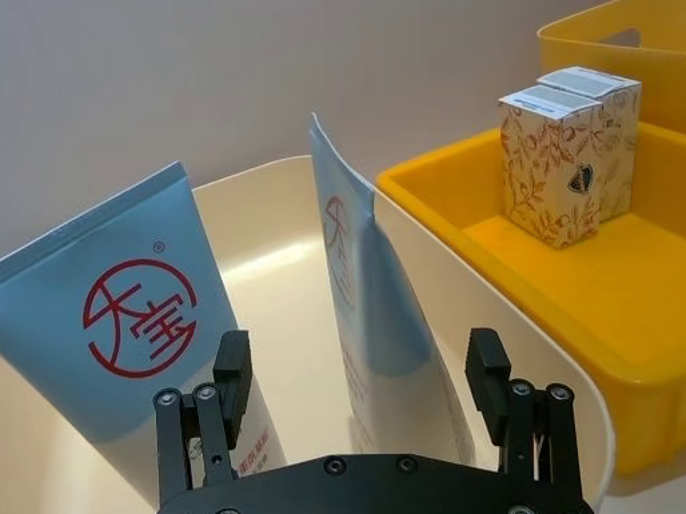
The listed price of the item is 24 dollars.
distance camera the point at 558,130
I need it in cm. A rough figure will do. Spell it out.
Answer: Thirty-two centimetres.
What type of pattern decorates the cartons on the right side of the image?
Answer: A leafy botanical pattern
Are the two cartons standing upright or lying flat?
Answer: The two cartons are standing upright.
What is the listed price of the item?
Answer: 24 dollars
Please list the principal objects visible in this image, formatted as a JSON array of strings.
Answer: ["blue and white tube", "blue and white tube", "cream-coloured bin", "yellow bin", "yellow bin", "patterned carton", "patterned carton", "black gripper"]
